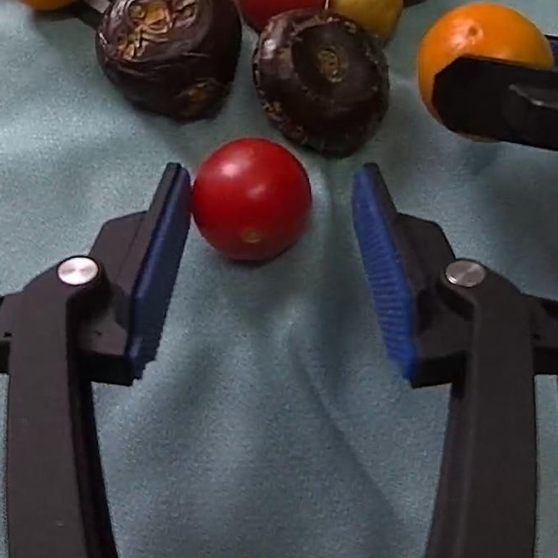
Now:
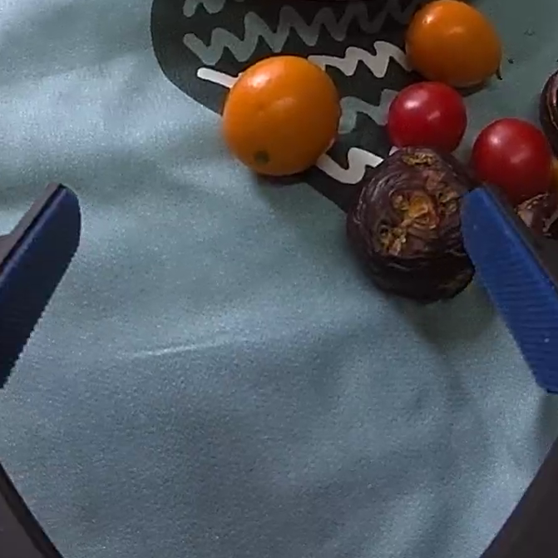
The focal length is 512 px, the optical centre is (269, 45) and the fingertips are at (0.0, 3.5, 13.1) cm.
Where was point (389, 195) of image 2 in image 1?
[128, 6]
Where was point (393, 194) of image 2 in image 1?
[132, 4]
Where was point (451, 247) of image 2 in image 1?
[184, 50]
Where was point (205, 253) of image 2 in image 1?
out of view
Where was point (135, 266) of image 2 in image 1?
out of view
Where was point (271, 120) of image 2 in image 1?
out of view
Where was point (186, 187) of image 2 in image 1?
out of view
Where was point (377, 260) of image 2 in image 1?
[114, 67]
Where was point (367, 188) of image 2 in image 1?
[113, 6]
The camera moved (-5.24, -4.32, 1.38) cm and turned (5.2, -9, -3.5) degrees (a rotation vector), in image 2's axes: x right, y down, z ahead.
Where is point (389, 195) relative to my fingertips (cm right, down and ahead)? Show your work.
Same point in image 1: (128, 6)
Lens distortion: small
Corrected for the turn = (128, 6) rotated by (-5.2, 9, 3.5) degrees = (213, 47)
Shift in x = 213 - 389 = -176 px
Pixels from centre = 213 - 269 = -56 px
Depth = (focal length * move right - pixels from centre * move ahead) / shift = (512 * (-5.24) - (-56) * 1.38) / (-176) = (-2682.88 - (-77.28)) / (-176) = -2605.6 / (-176) = 14.8 cm
Right of the camera: about 3.7 cm
Down from the camera: about 4.6 cm
Offset = (right, down, depth) - fingertips = (3.7, 4.6, 14.8) - (0.0, 3.5, 13.1) = (3.7, 1.1, 1.7) cm
Would closing now pinch that exact spot? maybe
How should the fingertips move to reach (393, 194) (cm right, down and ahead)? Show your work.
Same point in image 1: (132, 4)
Lens distortion: small
Corrected for the turn = (132, 4) rotated by (-5.2, 9, 3.5) degrees = (217, 46)
Shift in x = 217 - 393 = -176 px
Pixels from centre = 217 - 269 = -52 px
Depth = (focal length * move right - pixels from centre * move ahead) / shift = (512 * (-5.24) - (-52) * 1.38) / (-176) = (-2682.88 - (-71.76)) / (-176) = -2611.12 / (-176) = 14.8 cm
Right of the camera: about 3.8 cm
Down from the camera: about 4.5 cm
Offset = (right, down, depth) - fingertips = (3.8, 4.5, 14.8) - (0.0, 3.5, 13.1) = (3.8, 1.0, 1.7) cm
Would closing now pinch that exact spot? maybe
